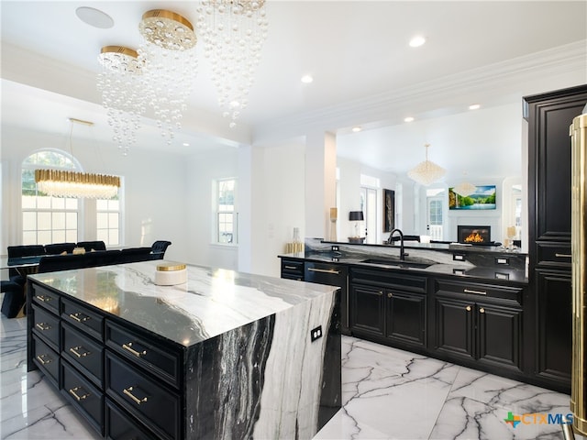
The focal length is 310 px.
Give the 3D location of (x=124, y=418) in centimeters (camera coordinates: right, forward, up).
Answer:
(-88, 160, -104)

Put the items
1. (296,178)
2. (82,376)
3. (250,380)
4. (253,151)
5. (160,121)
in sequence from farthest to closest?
(296,178) → (253,151) → (160,121) → (82,376) → (250,380)

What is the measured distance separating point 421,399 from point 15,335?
4398 mm

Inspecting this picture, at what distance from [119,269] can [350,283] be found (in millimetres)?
2351

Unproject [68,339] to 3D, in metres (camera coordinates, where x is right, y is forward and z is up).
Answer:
(-1.54, 2.09, -0.82)

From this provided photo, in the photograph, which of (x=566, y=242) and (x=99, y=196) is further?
(x=99, y=196)

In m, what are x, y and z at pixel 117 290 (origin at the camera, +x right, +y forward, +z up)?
(-1.20, 2.09, -0.48)

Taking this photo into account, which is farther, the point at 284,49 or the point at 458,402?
the point at 284,49

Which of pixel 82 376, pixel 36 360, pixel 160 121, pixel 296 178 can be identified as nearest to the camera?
pixel 82 376

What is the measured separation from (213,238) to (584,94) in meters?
6.69

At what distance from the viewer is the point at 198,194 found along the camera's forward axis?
25.3ft

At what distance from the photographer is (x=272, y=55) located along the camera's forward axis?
290cm

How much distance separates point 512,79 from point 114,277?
164 inches

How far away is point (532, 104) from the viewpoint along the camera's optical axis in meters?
2.41

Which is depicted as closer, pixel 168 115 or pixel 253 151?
pixel 168 115

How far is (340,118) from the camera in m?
4.27

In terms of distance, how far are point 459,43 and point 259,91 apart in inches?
84.9

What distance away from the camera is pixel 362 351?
10.3 ft

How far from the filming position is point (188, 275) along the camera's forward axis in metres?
2.54

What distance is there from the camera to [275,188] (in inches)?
245

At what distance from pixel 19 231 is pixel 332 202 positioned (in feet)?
18.0

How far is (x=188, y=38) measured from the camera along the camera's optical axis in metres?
2.49

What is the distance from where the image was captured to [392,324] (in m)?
3.17
